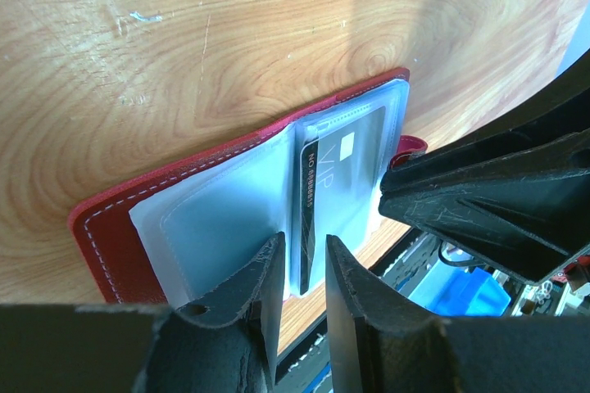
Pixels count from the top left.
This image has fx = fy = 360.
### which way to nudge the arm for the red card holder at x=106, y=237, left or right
Left.

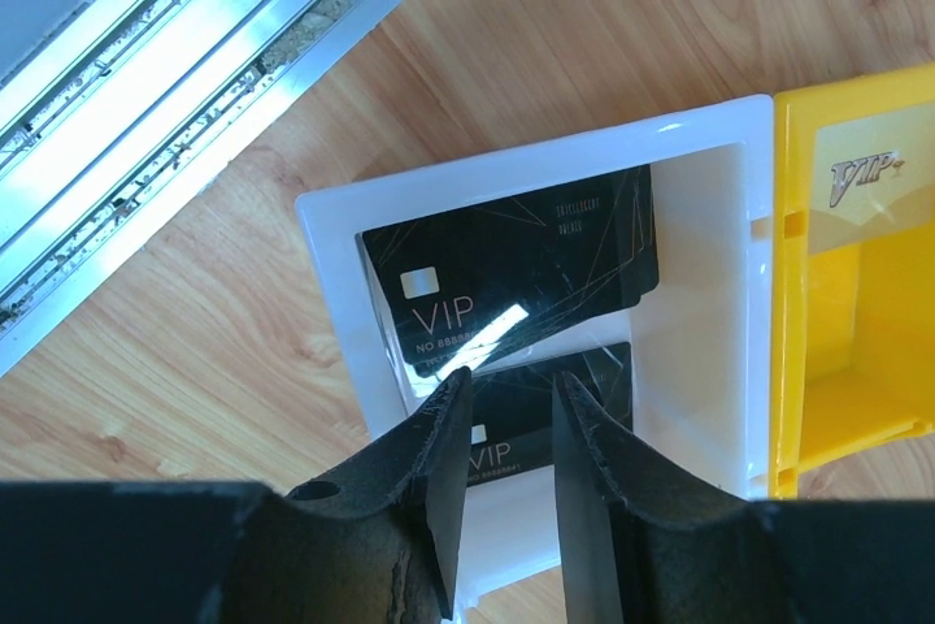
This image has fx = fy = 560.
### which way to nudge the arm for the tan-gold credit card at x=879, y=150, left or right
Right.

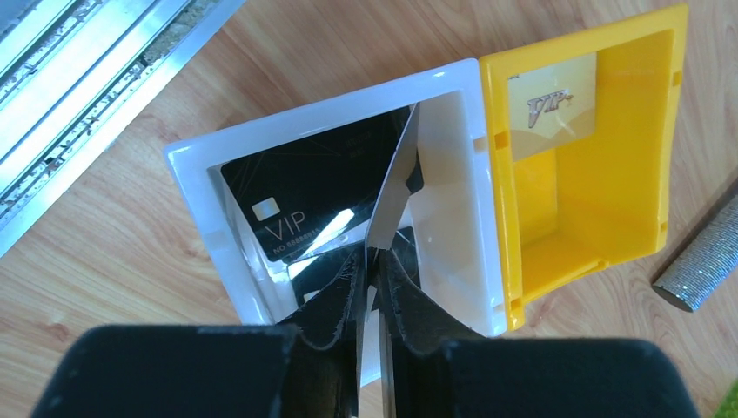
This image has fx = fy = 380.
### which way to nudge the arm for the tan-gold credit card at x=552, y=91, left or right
Right.

